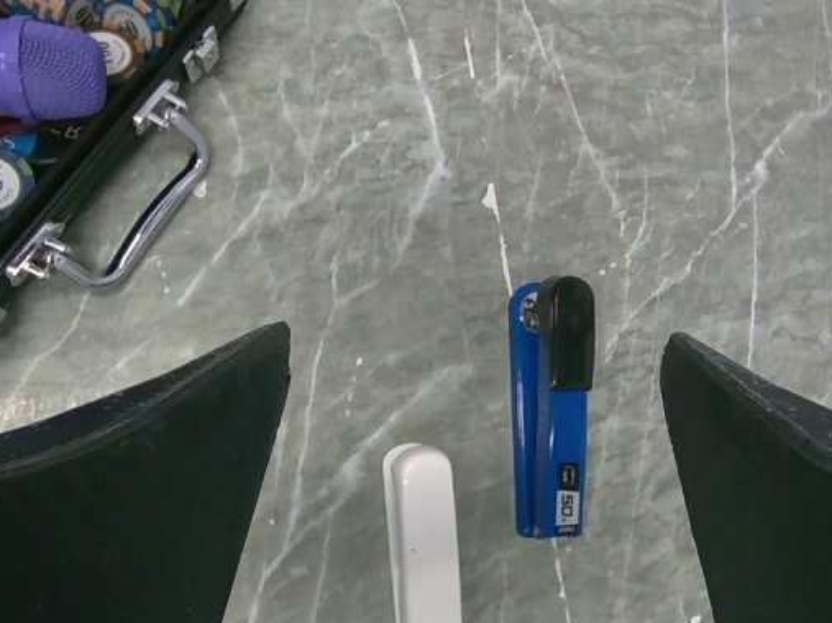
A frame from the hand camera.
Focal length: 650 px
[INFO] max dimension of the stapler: 0.14 m.
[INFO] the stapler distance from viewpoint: 0.35 m.
